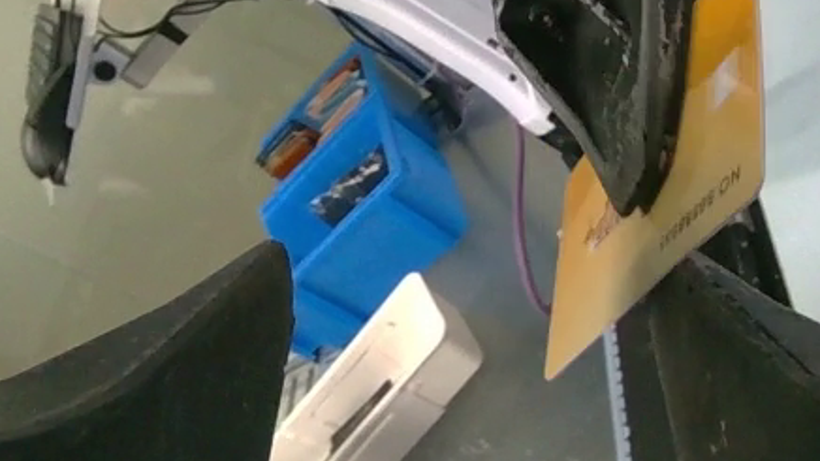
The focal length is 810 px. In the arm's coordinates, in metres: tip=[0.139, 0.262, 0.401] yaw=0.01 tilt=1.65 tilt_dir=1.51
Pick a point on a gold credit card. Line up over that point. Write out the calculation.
Gold credit card: at (617, 256)
Where the gripper would land: (569, 320)
Offset right in the picture ≈ 0.018 m
Offset up in the picture ≈ 0.002 m
Picture right, in the arm's axes = (cos(yaw), sin(yaw)) = (cos(0.01), sin(0.01)) = (1.000, 0.010)
Picture up, in the arm's axes = (-sin(yaw), cos(yaw)) = (-0.010, 1.000)
Move = offset right × picture right + offset up × picture up = 0.018 × (1.000, 0.010) + 0.002 × (-0.010, 1.000) = (0.018, 0.002) m
New position = tip + move = (0.139, 0.262) + (0.018, 0.002) = (0.157, 0.264) m
Length of the move = √(0.018² + 0.002²) = 0.018 m
Lined up before moving (within 0.02 m)? 0.018 < 0.02, so yes
